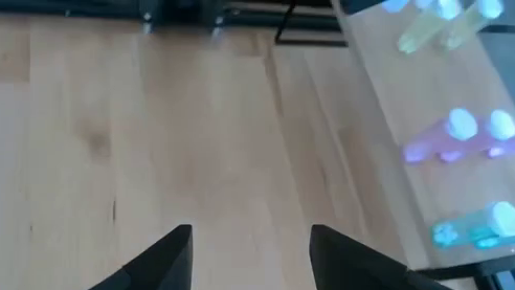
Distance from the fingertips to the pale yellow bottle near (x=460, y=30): 44.0 centimetres.
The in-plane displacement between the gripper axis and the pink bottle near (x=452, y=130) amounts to 18.9 centimetres right and 0.0 centimetres up.
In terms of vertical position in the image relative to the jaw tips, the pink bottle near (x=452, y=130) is further up.
